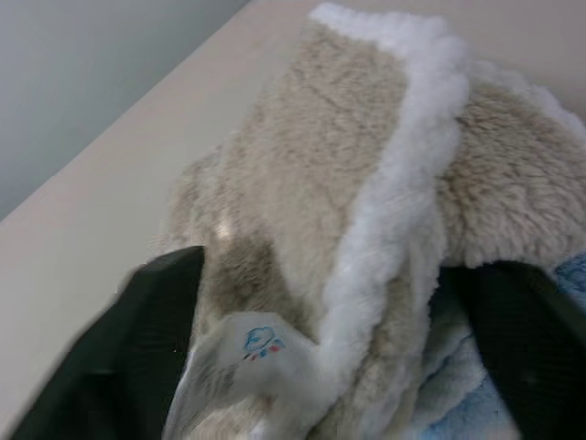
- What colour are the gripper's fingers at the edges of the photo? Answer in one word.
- Black
- how far away is the point at column 481, row 283 from the camera in this shot
(in cm)
- 7.7 cm
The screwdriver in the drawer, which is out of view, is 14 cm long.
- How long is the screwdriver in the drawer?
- 14 cm long
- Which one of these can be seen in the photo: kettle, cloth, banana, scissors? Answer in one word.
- Cloth
- Depth reading at the point at column 386, row 269 in cm?
- 6.6 cm
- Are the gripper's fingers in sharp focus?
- No, the gripper's fingers look blurry.
- Please estimate how far the point at column 157, row 299 lies from the point at column 216, row 243. (in cm)
- 4.7 cm
- How far does the camera sit from the towel located at column 320, row 174 in cm?
- 8.5 cm
